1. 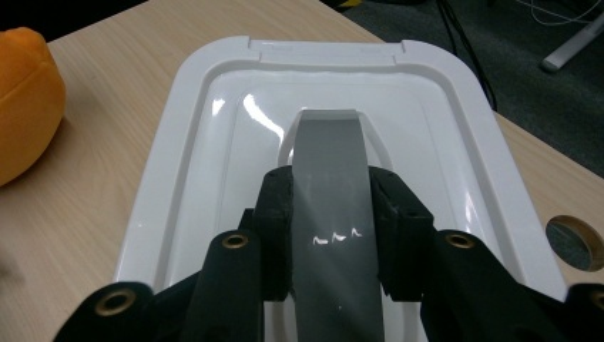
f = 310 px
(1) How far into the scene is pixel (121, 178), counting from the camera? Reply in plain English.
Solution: It's about 28.1 cm away.
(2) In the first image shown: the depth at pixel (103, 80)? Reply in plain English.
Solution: It's 34.1 cm away.
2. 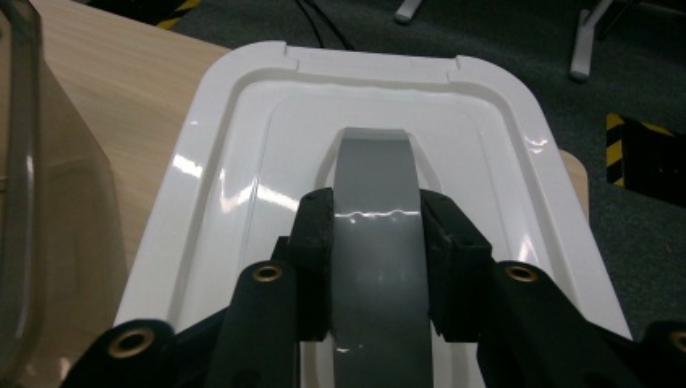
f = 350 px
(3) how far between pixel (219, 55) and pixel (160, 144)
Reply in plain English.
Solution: I get 12.9 cm.
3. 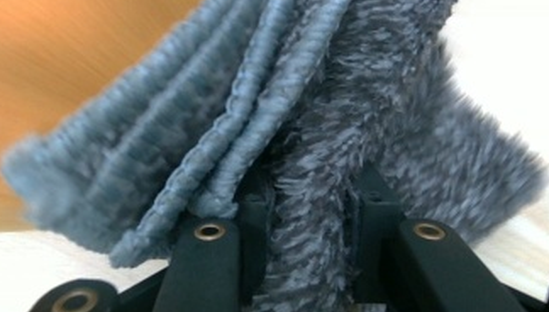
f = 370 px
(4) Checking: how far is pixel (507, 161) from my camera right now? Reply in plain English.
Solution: Looks like 10.6 cm.
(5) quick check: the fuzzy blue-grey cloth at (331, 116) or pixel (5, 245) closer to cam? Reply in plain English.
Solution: The fuzzy blue-grey cloth at (331, 116) is nearer.
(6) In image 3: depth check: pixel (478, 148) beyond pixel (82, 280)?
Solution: yep
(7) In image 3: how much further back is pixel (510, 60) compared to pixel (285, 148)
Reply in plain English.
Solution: Pixel (510, 60) is farther by 6.0 cm.
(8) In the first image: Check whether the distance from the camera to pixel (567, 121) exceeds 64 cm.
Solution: yep
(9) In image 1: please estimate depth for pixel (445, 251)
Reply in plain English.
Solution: That's 6.9 cm.
